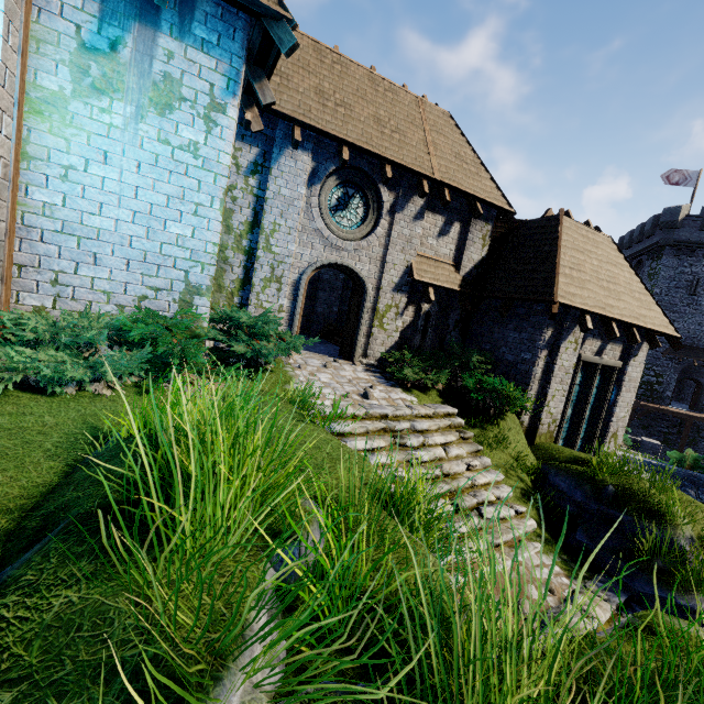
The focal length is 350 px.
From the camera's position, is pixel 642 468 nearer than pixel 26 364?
No

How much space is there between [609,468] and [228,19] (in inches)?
444

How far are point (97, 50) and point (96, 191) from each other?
1.95m

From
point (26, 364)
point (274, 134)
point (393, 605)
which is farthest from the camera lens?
point (274, 134)

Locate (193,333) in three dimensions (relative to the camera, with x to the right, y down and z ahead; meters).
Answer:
(-2.86, -0.33, 6.34)

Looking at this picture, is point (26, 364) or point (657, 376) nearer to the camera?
point (26, 364)

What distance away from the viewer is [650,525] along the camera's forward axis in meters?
6.65

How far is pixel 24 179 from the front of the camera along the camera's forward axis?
16.5 feet

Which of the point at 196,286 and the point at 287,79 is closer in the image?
the point at 196,286

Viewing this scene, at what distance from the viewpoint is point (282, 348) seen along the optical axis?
704 centimetres

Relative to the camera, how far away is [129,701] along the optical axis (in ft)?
3.87

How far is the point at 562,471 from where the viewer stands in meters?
8.62

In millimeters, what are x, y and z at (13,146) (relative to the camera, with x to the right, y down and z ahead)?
(-4564, -2768, 4750)

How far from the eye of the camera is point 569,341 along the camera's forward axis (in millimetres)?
10539

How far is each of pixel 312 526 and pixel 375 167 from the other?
33.6 ft

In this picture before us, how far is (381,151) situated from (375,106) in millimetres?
1923

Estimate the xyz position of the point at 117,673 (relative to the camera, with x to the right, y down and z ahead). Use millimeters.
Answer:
(-822, 1127, 1232)

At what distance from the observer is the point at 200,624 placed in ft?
4.69

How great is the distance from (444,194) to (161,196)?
814cm

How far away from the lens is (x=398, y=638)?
172 centimetres

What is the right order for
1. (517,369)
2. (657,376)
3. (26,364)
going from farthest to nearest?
(657,376) → (517,369) → (26,364)

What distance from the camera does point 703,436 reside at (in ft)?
101

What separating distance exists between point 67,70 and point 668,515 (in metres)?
12.5
